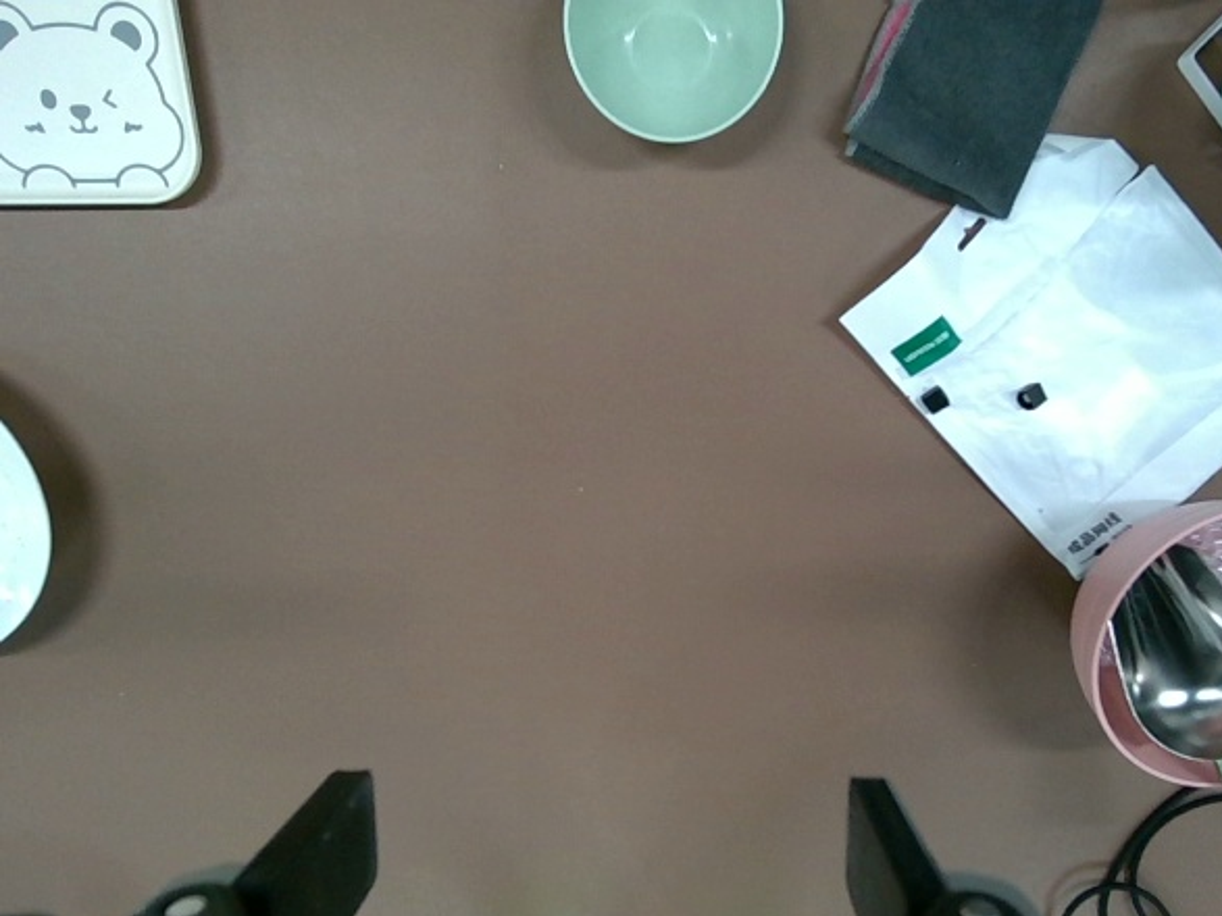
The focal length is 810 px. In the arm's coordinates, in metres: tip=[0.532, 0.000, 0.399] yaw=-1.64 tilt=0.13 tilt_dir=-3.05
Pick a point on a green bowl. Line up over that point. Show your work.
Green bowl: at (673, 71)
Where the gripper would land: (636, 449)
Error right in the picture ≈ 0.028 m
Error up in the picture ≈ 0.232 m
Picture right, in the arm's axes = (cos(yaw), sin(yaw)) = (cos(-1.64), sin(-1.64)) = (-0.069, -0.998)
Picture up, in the arm's axes = (-sin(yaw), cos(yaw)) = (0.998, -0.069)
Move = error right × picture right + error up × picture up = 0.028 × (-0.069, -0.998) + 0.232 × (0.998, -0.069) = (0.230, -0.044) m
Goal = tip + move = (0.532, 0.000) + (0.230, -0.044) = (0.762, -0.044) m
Distance to move = √(0.230² + (-0.044)²) = 0.234 m
Lined up before the move (within 0.02 m)? 0.234 ≥ 0.02, so no
